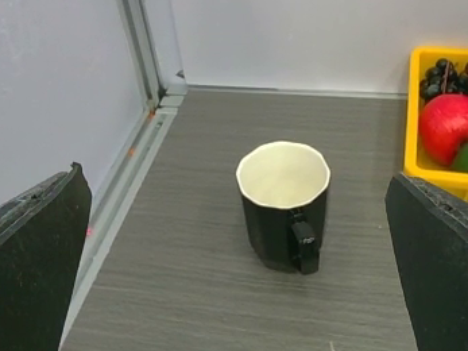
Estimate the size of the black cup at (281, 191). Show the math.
Actual span: about 12.1 cm
Opposite edges: (272, 268), (287, 142)
Span in the image = sqrt((287 - 272)^2 + (268 - 142)^2) = 127 px
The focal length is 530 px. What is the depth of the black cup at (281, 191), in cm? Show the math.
Distance = focal length * actual span / span in the image = 530 * 12.1 / 127 = 50.5 cm
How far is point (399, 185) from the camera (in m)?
0.141
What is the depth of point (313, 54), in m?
0.735
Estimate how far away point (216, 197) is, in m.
0.606
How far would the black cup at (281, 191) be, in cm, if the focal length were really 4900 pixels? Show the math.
Distance = focal length * actual span / span in the image = 4900 * 12.1 / 127 = 466.9 cm
